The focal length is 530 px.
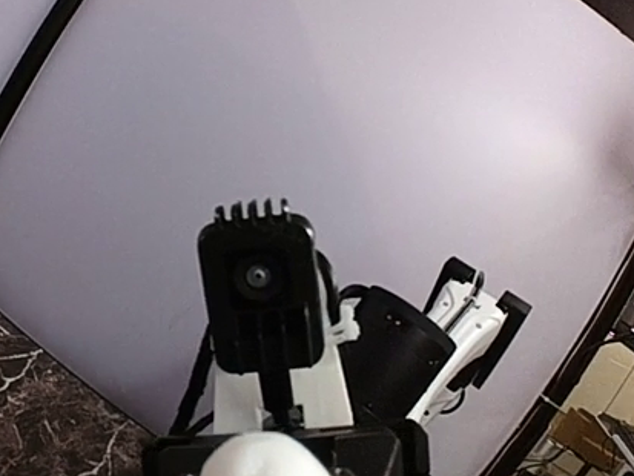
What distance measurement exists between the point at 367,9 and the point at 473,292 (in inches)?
19.65

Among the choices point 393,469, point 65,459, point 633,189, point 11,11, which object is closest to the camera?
point 393,469

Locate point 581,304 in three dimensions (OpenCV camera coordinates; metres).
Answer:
(0.415, 0.106, 0.754)

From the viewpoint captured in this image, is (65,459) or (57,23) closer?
(65,459)

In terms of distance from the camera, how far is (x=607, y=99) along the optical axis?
0.740 metres

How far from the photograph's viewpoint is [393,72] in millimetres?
759

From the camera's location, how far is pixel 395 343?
25.4cm

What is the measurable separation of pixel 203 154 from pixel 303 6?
27.8 centimetres

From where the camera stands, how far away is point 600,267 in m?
0.750

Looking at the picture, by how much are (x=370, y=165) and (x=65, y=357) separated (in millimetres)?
588

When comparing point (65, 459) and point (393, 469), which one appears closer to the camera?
point (393, 469)

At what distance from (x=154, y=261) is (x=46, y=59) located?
0.407m

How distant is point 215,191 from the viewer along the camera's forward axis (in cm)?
78.0

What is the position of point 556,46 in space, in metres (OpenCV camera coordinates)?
(0.386, -0.294, 0.741)

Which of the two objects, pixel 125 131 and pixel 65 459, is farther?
pixel 125 131

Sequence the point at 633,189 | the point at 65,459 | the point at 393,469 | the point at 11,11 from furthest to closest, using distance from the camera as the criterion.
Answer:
the point at 633,189 > the point at 11,11 > the point at 65,459 > the point at 393,469

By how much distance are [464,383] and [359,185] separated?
360 mm

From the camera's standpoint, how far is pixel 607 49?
28.98 inches

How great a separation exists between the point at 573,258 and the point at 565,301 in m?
0.066

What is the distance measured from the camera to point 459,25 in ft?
2.459

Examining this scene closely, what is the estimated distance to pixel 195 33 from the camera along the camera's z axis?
0.773 metres

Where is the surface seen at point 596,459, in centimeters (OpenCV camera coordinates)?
(47.6, 37.0, 75.2)

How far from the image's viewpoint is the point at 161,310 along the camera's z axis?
79.0 centimetres
